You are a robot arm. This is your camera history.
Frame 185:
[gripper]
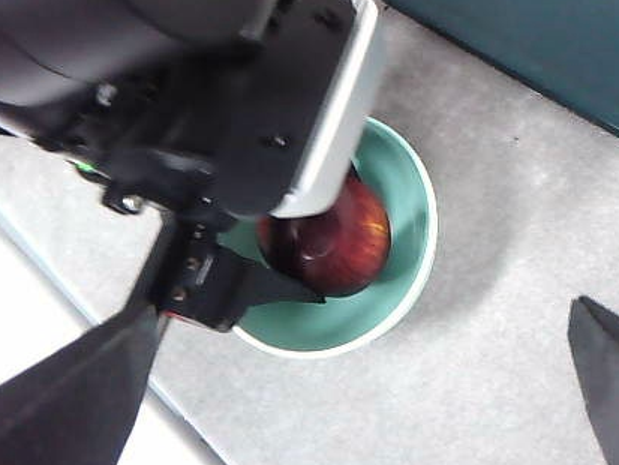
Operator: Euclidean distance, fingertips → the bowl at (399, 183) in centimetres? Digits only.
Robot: 21.2
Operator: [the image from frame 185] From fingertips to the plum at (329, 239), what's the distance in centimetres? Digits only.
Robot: 18.4
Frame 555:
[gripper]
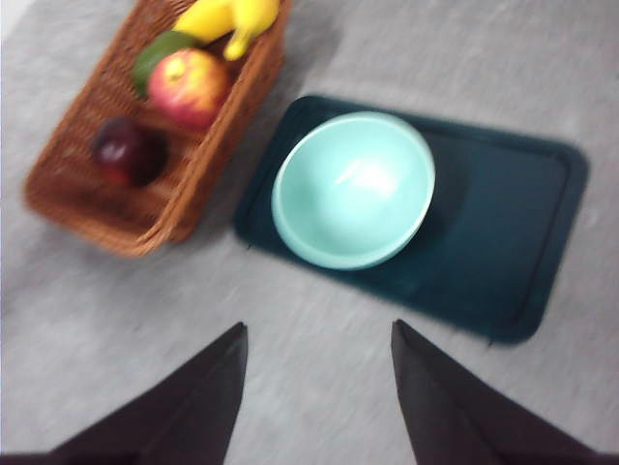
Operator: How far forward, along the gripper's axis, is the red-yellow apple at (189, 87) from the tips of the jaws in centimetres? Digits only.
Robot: 30.8
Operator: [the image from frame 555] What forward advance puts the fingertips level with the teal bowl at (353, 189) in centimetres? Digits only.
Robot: 25.7
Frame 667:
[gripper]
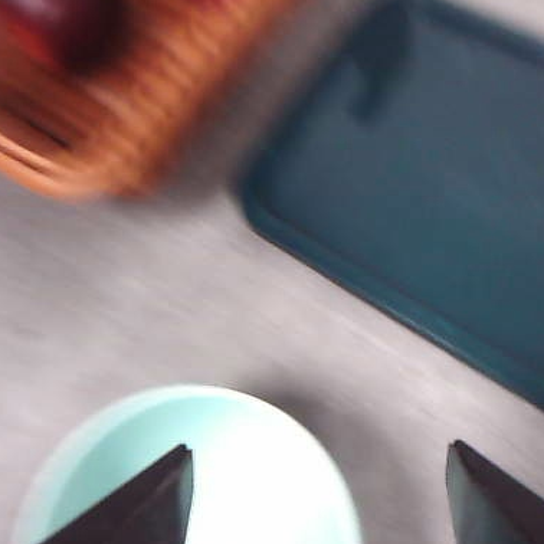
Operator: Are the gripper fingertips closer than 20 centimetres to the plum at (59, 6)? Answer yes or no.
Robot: No
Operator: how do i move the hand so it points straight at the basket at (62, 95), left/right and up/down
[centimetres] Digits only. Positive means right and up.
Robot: -14.2, 5.2
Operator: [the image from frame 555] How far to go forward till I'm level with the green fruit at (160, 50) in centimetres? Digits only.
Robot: 36.2
